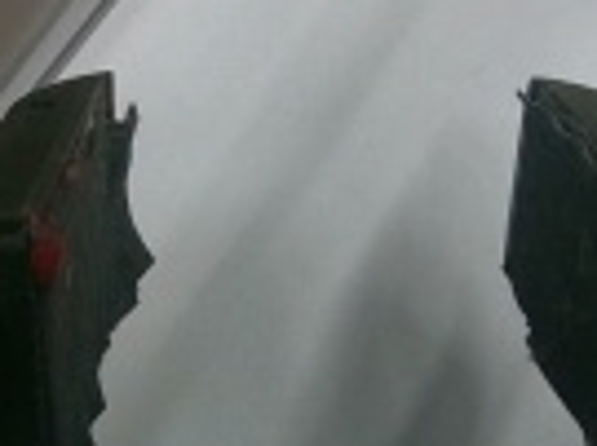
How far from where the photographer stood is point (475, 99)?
0.134 meters

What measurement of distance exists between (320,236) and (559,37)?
1.83 inches

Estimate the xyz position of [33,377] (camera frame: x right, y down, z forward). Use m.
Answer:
(-0.019, 0.011, 0.069)

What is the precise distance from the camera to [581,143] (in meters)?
0.083

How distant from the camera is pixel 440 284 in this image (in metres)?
0.124

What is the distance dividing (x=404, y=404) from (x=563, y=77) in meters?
0.052

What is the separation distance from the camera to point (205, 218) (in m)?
0.127

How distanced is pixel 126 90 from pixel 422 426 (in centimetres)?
6.0

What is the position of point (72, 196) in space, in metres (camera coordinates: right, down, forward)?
(-0.019, -0.002, 0.078)

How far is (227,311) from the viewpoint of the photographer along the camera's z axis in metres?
0.122

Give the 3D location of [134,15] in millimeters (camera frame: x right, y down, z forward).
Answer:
(-25, -31, 140)

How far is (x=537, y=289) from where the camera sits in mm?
91

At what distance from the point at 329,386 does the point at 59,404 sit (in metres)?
0.051

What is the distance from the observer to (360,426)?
0.117 m

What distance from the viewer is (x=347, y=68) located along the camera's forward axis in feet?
0.447

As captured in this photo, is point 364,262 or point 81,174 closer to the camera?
point 81,174

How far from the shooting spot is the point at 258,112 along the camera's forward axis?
133 mm

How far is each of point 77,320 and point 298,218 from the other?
53 millimetres

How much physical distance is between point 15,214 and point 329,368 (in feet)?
0.191

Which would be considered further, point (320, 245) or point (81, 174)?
point (320, 245)
